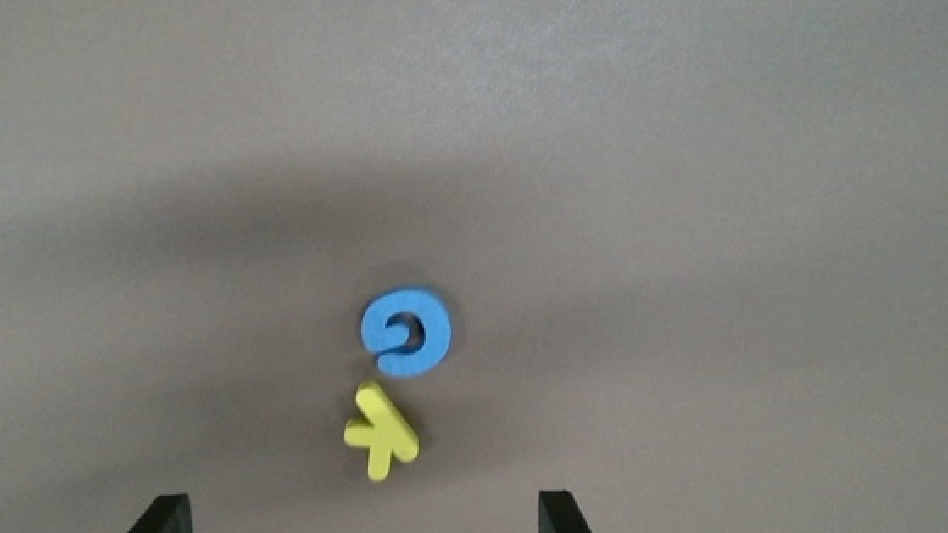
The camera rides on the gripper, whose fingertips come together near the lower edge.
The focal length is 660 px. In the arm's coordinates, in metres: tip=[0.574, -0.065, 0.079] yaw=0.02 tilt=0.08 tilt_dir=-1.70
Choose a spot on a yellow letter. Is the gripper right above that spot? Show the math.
Yellow letter: at (380, 432)
Spot straight below the gripper: (379, 395)
Error right in the image: about 0.001 m
Error up in the image: about -0.014 m
Image right, in the arm's axes = (cos(yaw), sin(yaw)) = (cos(0.02), sin(0.02)) = (1.000, 0.020)
Image up, in the arm's axes = (-sin(yaw), cos(yaw)) = (-0.020, 1.000)
Move = error right * image right + error up * image up = 0.001 * (1.000, 0.020) + (-0.014) * (-0.020, 1.000) = (0.001, -0.014) m
Goal = tip + move = (0.574, -0.065) + (0.001, -0.014) = (0.575, -0.079) m
Length of the move = sqrt(0.001^2 + (-0.014)^2) = 0.014 m
Lined up (within 0.02 m)? 0.014 < 0.02, so yes
